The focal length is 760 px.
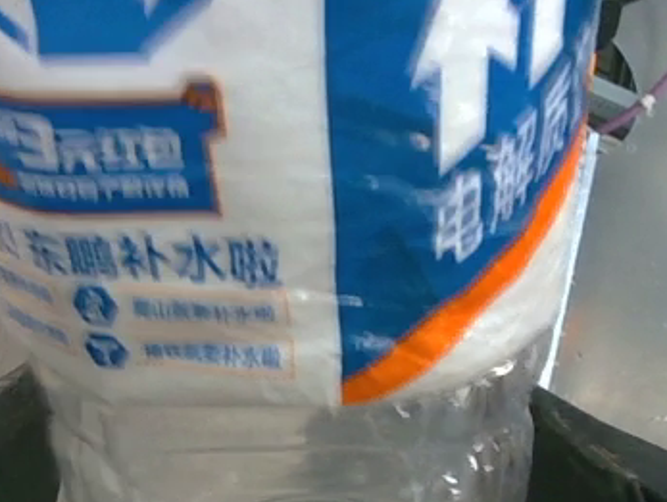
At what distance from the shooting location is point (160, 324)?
0.218 ft

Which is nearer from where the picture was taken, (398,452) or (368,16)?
(368,16)

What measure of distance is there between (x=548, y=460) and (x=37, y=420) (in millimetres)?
82

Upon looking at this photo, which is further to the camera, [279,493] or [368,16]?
[279,493]

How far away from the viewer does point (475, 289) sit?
0.066 m

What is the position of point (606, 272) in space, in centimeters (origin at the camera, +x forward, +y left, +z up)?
(46.9, -16.6, -1.3)

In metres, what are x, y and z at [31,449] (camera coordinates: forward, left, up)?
(0.123, 0.051, -0.033)

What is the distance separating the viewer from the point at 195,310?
65 mm

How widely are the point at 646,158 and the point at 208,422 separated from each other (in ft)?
1.578

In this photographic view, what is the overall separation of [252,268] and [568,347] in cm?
41.5

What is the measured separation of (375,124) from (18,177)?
0.096 ft

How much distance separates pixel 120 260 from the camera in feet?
0.206

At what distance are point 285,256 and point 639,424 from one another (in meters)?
0.438

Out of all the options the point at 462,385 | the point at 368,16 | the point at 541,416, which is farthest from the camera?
the point at 541,416

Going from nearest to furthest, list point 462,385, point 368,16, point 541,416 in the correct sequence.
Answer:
point 368,16 < point 462,385 < point 541,416

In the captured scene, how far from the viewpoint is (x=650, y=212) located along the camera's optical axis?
491mm

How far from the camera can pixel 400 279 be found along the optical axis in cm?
6.3

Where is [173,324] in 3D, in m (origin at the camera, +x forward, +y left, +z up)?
(0.066, 0.014, -0.007)

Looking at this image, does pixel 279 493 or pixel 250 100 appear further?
pixel 279 493

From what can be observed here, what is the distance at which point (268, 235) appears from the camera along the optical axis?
61 millimetres

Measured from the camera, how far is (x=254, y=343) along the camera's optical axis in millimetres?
67

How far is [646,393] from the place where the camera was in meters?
0.454
